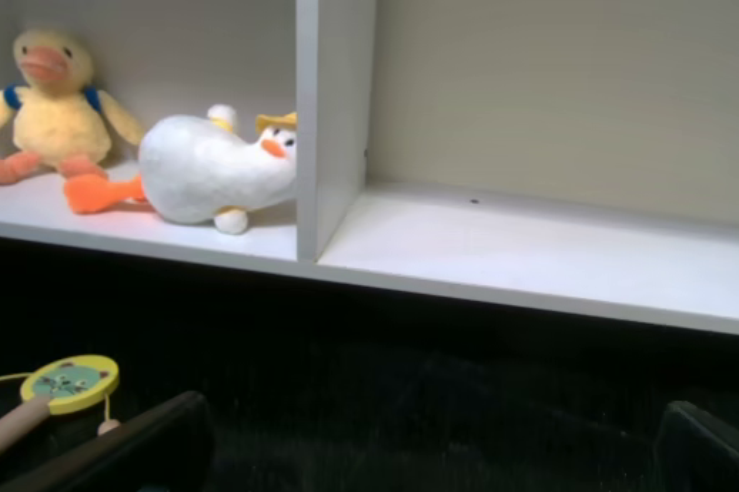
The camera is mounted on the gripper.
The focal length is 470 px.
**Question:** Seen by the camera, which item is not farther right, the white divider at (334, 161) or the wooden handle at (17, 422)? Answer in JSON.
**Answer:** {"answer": "the wooden handle"}

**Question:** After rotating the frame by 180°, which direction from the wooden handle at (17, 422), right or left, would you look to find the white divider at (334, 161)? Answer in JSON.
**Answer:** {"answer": "left"}

